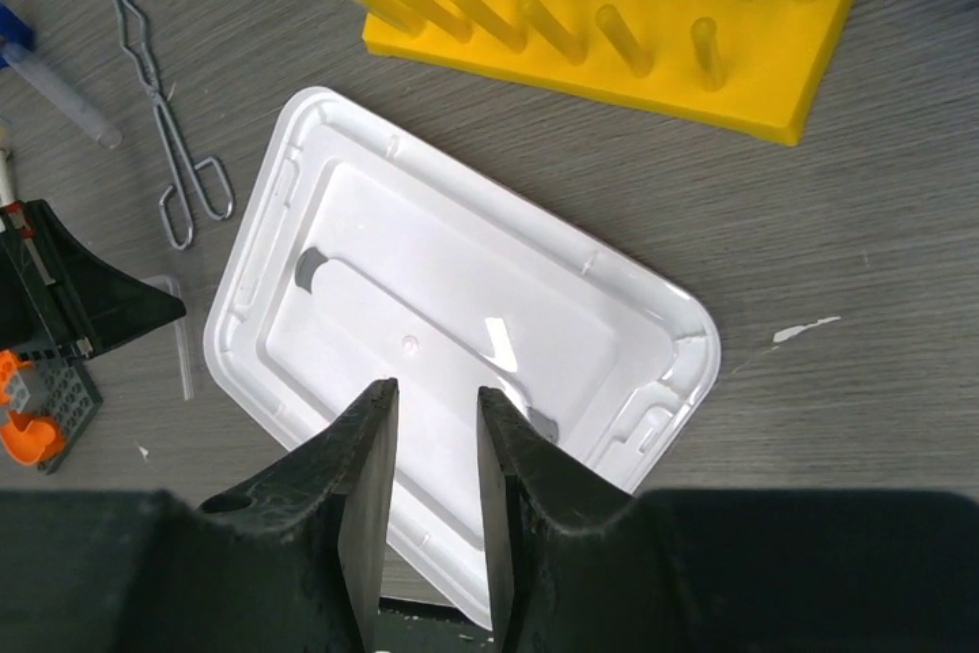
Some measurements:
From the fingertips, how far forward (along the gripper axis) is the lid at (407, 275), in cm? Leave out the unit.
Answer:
16.6
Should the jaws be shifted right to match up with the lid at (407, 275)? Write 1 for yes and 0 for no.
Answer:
0
